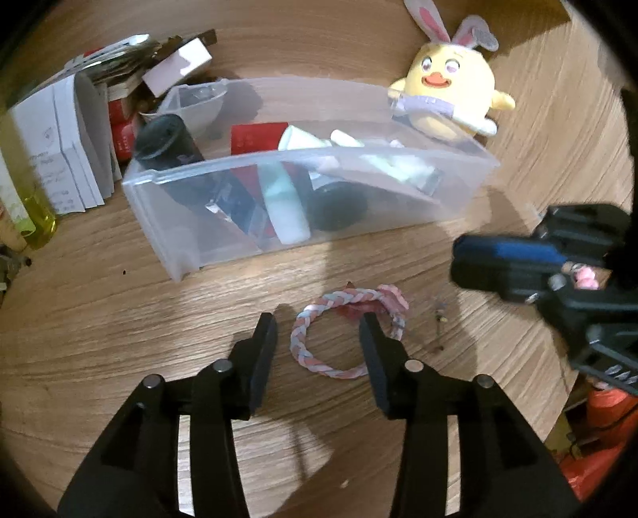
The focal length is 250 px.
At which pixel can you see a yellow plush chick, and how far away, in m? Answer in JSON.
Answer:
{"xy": [447, 100], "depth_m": 0.255}

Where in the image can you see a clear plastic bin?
(471,179)

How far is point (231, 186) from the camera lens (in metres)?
0.100

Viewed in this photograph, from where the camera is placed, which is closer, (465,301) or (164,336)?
(164,336)

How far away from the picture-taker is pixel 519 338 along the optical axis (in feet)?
0.464

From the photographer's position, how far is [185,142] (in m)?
0.082

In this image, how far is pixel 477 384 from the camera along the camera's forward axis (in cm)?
6.0

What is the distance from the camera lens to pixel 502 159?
0.313m

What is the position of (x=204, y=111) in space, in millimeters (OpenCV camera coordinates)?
(-110, -141, 187)

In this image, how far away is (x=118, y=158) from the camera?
7.03 inches

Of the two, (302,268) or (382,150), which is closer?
(382,150)

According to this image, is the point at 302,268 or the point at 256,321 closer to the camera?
the point at 256,321

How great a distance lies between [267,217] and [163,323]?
0.288ft

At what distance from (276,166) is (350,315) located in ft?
0.301

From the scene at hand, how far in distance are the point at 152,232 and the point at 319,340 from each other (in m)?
0.104

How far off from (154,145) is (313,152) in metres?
0.069

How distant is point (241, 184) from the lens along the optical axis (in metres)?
0.102

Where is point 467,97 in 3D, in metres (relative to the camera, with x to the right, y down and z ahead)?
(0.210, -0.226, 0.241)

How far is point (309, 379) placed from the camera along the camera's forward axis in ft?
0.377

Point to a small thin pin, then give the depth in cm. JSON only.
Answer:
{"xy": [440, 323], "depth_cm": 14.4}
